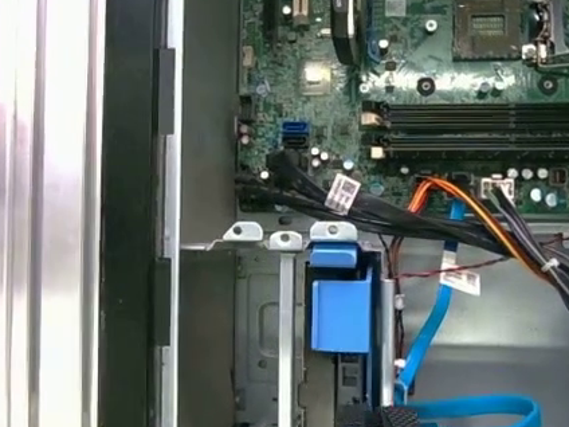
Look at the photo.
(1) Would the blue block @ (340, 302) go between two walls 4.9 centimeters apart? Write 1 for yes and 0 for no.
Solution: 1
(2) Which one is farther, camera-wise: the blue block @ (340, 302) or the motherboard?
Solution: I think the motherboard.
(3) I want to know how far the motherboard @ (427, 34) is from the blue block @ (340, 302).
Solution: Close to 21.2 centimeters.
